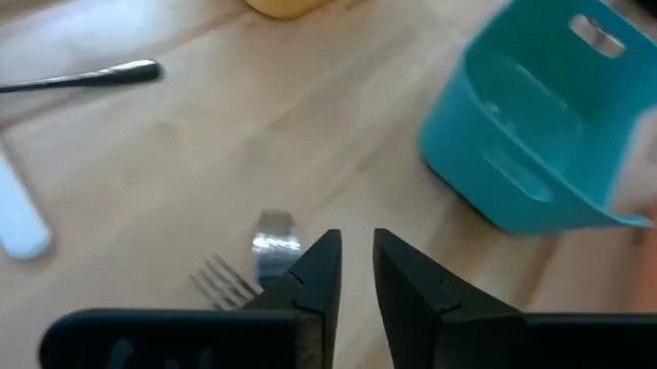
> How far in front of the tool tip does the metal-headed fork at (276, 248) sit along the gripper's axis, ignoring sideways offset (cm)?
7.2 cm
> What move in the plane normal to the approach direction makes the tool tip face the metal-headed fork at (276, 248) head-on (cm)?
left by 4.2 cm / down by 4.3 cm
